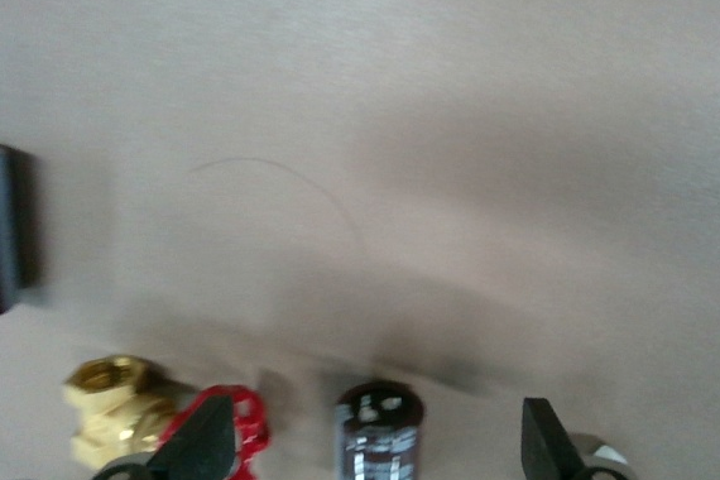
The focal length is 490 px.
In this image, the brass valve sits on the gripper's left.
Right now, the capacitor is 14 millimetres from the gripper tips.
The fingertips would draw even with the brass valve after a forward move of 9 millimetres.
